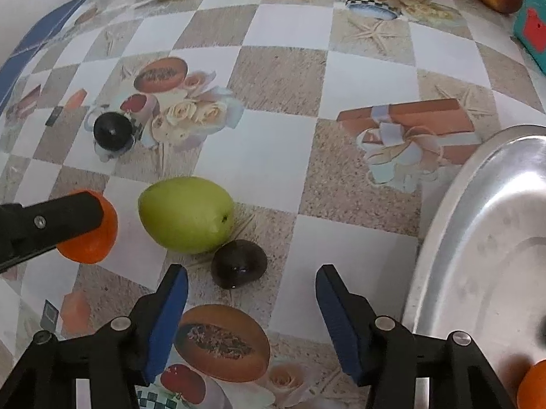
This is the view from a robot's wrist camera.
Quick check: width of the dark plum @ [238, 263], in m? 0.027 metres
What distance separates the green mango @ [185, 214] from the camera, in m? 0.119 metres
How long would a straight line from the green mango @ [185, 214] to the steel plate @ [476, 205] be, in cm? 14.7 centimetres
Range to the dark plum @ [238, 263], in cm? 11.9 centimetres
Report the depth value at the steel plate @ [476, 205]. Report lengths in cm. 10.9 centimetres
